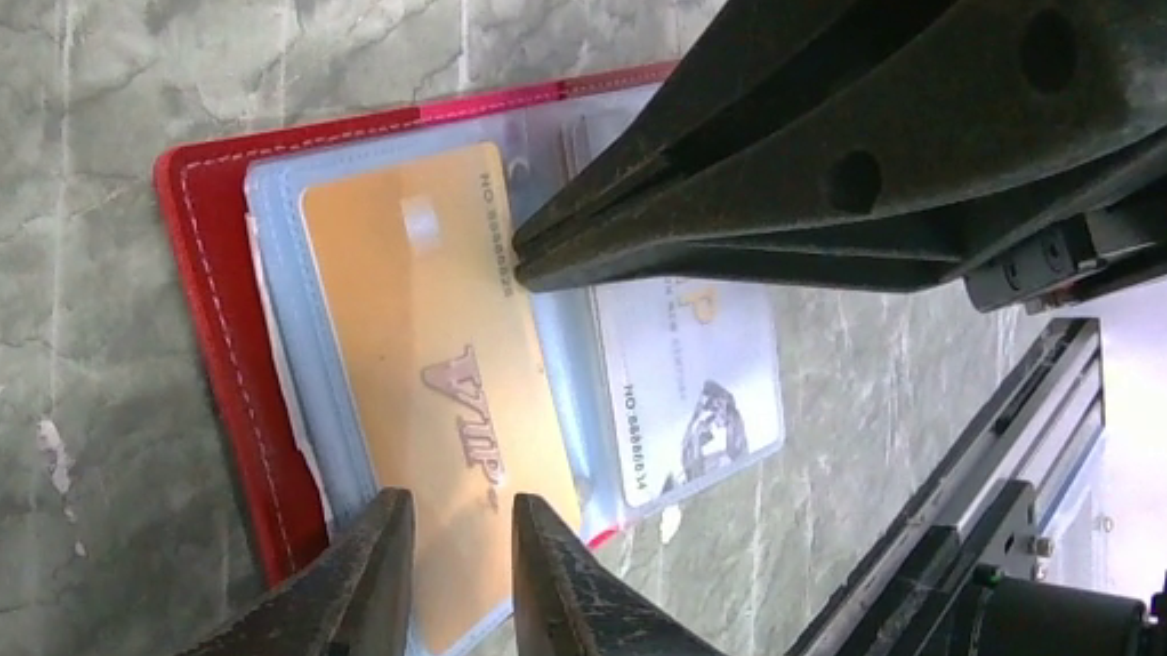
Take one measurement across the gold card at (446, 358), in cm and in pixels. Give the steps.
True size ≈ 8.4 cm
Edges: (396, 167), (509, 594)
Apparent size = √((509 − 396)² + (594 − 167)²) = 442 px
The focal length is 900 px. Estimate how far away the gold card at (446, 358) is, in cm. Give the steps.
Depth = focal length × true size / apparent size = 900 × 8.4 / 442 = 17.1 cm
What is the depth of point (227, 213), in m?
0.133
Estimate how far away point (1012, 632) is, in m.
0.360
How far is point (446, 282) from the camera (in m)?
0.164
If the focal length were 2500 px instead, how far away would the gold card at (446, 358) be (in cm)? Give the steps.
Depth = focal length × true size / apparent size = 2500 × 8.4 / 442 = 47.5 cm
